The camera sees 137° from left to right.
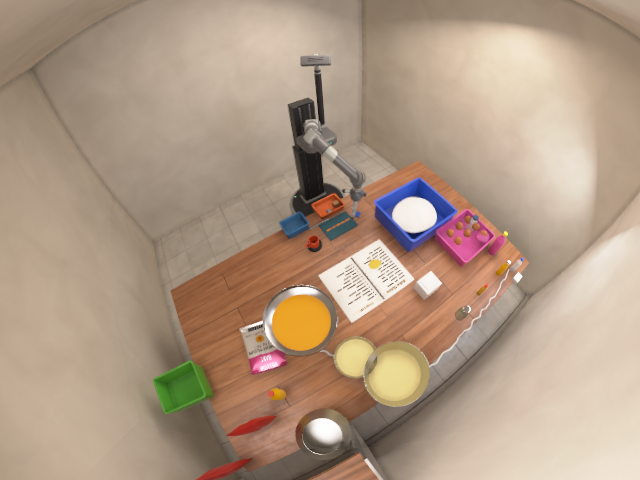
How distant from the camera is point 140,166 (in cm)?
223.0

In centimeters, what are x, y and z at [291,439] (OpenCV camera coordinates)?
(-15.3, 107.3, 115.0)

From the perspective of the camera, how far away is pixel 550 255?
1.759m

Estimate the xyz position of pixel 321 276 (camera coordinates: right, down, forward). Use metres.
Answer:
(0.010, 0.234, 1.697)

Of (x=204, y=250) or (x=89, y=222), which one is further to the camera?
(x=204, y=250)

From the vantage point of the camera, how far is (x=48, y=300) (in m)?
0.830

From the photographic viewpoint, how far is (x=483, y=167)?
2.097 metres

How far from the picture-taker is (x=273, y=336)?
4.684 ft

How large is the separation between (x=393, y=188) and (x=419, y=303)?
984 millimetres

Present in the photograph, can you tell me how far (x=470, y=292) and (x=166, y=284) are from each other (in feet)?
9.590

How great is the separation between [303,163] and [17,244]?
2250 mm

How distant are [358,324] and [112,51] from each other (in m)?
2.811

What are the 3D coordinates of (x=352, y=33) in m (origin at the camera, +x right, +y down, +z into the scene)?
(0.367, -2.330, 2.367)

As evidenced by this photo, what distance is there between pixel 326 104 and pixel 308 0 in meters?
1.320

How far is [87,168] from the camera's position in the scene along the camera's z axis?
5.861 ft

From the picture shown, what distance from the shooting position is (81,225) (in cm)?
143.8

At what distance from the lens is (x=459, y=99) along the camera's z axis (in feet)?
6.332

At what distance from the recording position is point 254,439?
1152 millimetres

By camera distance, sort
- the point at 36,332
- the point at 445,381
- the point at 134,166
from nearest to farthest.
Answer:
1. the point at 36,332
2. the point at 445,381
3. the point at 134,166

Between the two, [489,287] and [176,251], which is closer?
[489,287]

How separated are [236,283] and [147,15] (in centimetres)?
230.0

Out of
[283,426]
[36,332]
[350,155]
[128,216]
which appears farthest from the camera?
[350,155]
